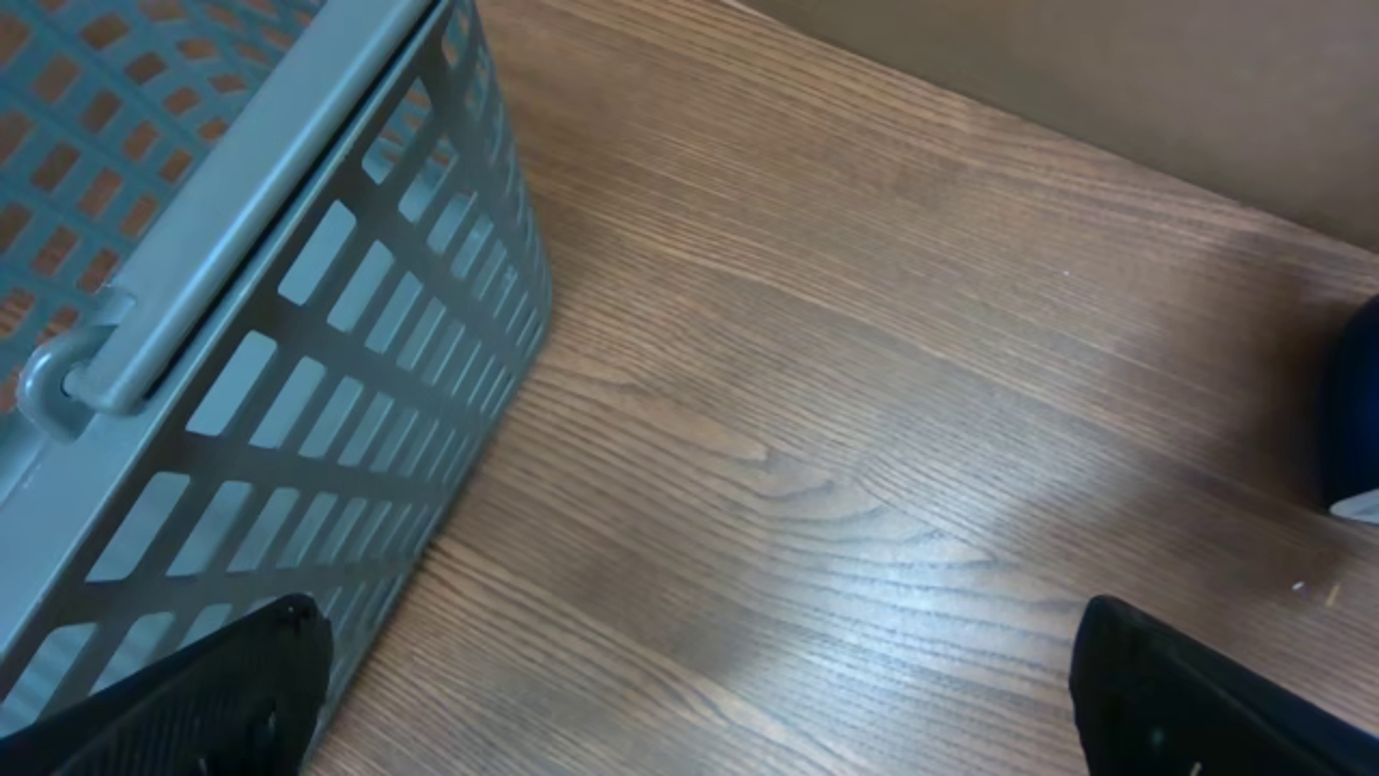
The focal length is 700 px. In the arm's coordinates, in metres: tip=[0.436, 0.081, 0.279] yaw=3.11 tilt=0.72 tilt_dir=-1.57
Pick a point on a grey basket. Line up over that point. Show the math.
Grey basket: pixel (266, 397)
Going straight down, the gripper lands at: (702, 596)
Error right in the image ~ -0.103 m
Error up in the image ~ 0.048 m
Image right, in the arm's axes = (cos(yaw), sin(yaw)) = (cos(3.11), sin(3.11)) = (-1.000, 0.032)
Image up, in the arm's axes = (-sin(yaw), cos(yaw)) = (-0.032, -1.000)
Move = error right * image right + error up * image up = -0.103 * (-1.000, 0.032) + 0.048 * (-0.032, -1.000) = (0.101, -0.051) m
Goal = tip + move = (0.436, 0.081) + (0.101, -0.051) = (0.537, 0.030) m
Distance to move = sqrt(0.101**2 + (-0.051)**2) = 0.113 m
Lined up before the move (within 0.02 m)? 0.113 >= 0.02, so no
